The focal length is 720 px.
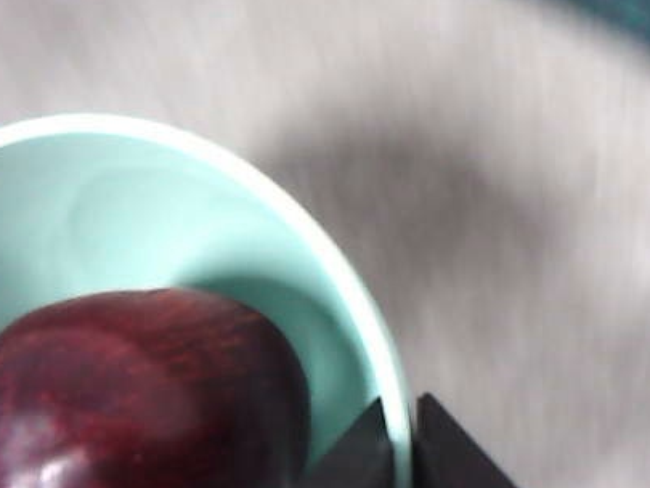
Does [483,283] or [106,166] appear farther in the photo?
[483,283]

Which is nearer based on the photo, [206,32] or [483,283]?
[483,283]

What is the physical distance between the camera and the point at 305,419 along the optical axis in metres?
0.154

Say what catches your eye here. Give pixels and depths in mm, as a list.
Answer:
- plum (132, 467): 118 mm

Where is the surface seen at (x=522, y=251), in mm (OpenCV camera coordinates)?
(48, 2, 172)

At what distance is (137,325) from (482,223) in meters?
0.088

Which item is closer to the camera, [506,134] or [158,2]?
[506,134]

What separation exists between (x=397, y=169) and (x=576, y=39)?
2.14 inches

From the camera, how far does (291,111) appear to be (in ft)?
0.653

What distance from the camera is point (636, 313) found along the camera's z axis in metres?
0.161

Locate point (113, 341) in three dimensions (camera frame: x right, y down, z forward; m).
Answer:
(-0.035, 0.016, 0.125)

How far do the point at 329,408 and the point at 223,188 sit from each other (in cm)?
5.3

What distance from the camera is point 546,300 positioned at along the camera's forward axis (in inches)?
6.65

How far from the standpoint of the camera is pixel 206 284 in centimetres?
17.0

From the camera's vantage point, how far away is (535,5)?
17.6 cm

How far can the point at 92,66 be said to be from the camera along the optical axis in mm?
225

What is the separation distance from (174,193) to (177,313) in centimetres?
3.4

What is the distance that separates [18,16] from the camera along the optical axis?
23.7cm
